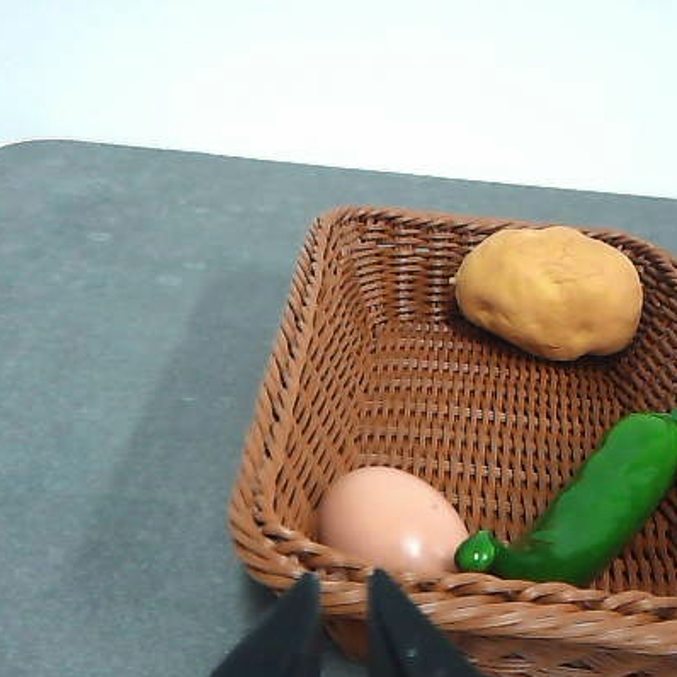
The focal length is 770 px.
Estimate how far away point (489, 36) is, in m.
0.64
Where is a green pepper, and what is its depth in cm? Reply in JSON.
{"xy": [587, 504], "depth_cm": 27.3}
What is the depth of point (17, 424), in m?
0.34
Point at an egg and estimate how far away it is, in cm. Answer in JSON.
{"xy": [392, 519], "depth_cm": 24.2}
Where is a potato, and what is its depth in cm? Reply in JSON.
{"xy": [548, 290], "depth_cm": 37.4}
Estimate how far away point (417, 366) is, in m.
0.40
